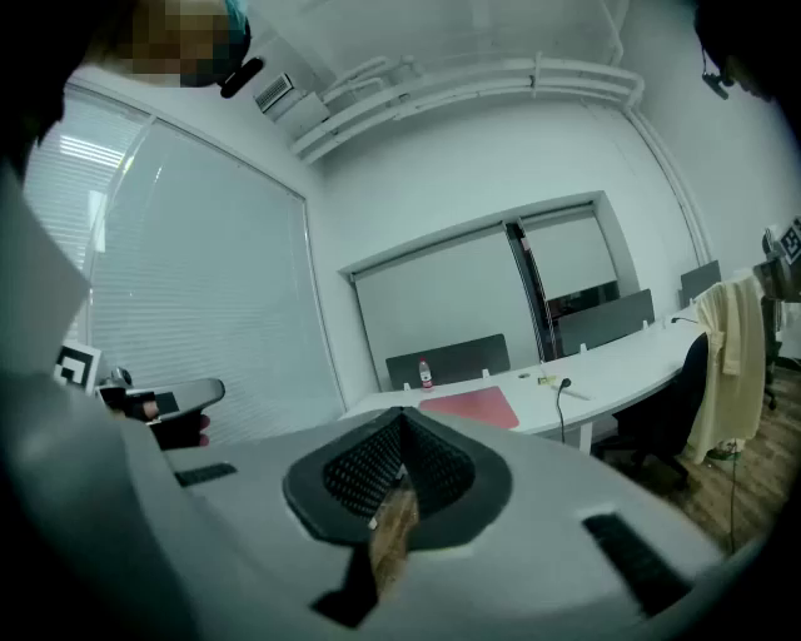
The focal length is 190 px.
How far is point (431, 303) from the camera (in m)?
1.44
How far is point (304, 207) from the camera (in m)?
1.33
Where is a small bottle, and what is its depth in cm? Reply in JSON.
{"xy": [424, 369], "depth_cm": 117.0}
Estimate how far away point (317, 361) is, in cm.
113.1
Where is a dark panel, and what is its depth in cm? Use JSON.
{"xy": [451, 357], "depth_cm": 120.1}
